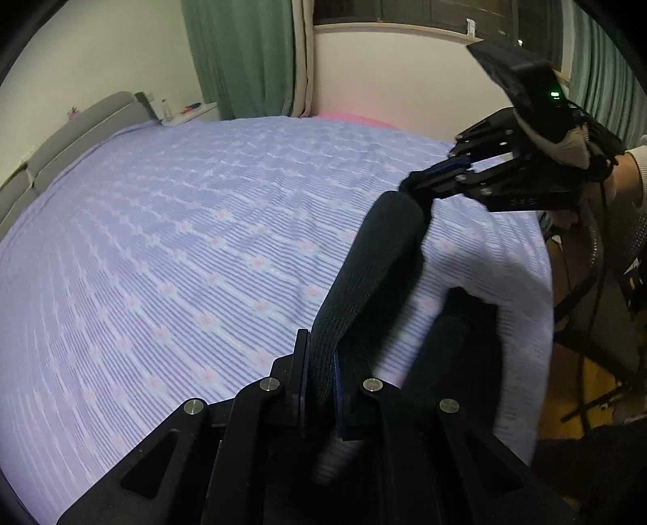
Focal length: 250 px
What's the camera's distance to pixel (498, 352) (millimeters)?
=> About 224mm
What's the camera's distance to pixel (476, 293) (millimeters)?
=> About 283mm
What's the camera's distance to pixel (319, 174) (millimeters)?
=> About 449mm
What's the camera's distance to pixel (242, 363) (millimeters)?
=> About 242mm
